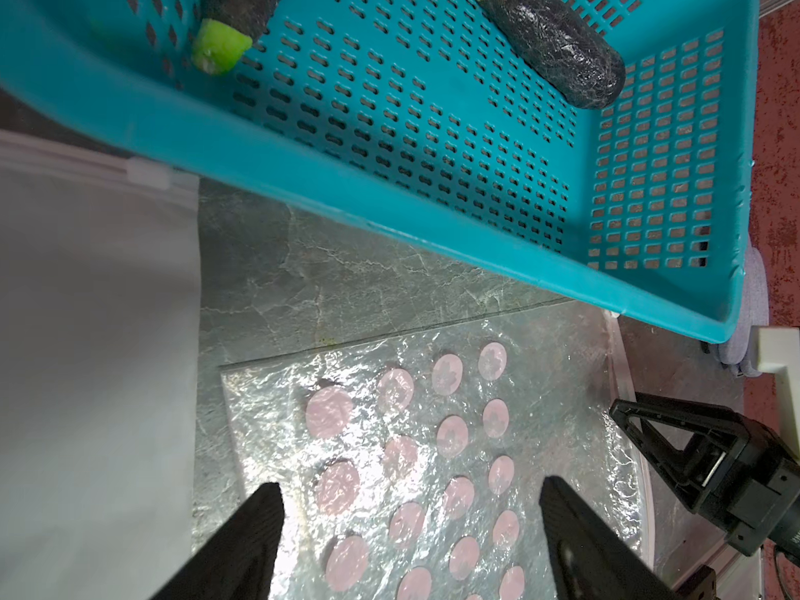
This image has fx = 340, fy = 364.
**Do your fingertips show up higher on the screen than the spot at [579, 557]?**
Yes.

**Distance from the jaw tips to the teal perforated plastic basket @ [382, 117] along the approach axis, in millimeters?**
Approximately 165 millimeters.

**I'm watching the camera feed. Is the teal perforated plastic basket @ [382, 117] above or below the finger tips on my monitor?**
In the picture, the teal perforated plastic basket @ [382, 117] is above the finger tips.

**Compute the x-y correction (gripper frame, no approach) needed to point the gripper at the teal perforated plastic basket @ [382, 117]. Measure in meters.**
Go 0.017 meters left and 0.088 meters up.

